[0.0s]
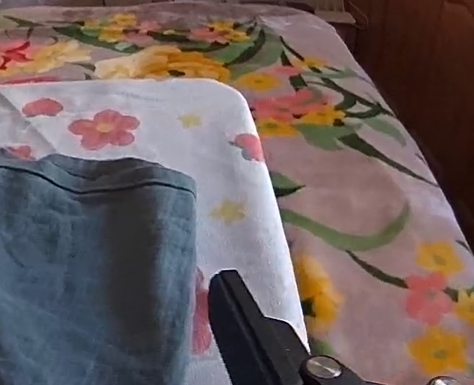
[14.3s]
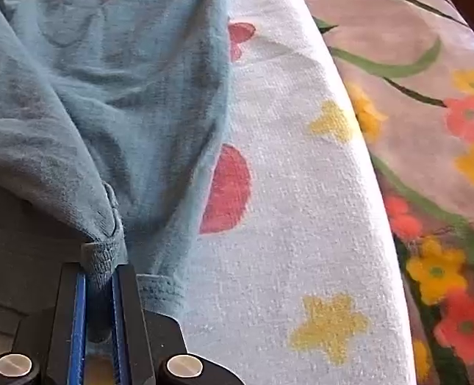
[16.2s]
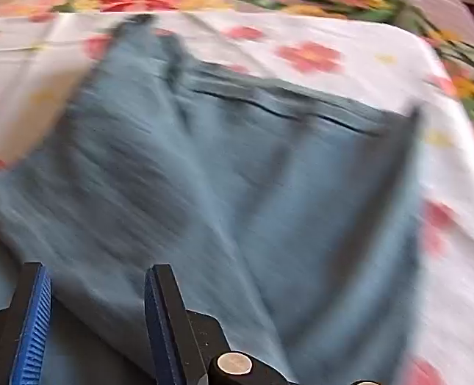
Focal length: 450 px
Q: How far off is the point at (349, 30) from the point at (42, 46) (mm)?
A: 334
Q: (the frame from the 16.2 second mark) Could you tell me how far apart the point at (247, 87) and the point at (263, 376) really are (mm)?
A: 310
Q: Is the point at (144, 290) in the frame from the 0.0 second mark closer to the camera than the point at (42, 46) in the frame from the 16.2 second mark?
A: yep
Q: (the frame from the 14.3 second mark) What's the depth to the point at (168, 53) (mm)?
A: 236
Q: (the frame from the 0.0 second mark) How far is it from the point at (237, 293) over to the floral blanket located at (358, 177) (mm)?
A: 610
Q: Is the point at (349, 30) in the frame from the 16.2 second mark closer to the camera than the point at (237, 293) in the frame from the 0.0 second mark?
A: nope
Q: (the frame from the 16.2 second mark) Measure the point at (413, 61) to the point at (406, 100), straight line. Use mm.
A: 79
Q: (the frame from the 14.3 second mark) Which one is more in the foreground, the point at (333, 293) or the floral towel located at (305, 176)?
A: point at (333, 293)
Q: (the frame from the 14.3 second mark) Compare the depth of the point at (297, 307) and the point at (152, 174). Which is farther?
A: point at (152, 174)
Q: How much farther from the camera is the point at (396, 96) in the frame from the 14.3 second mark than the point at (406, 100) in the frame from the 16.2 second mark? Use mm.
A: 231
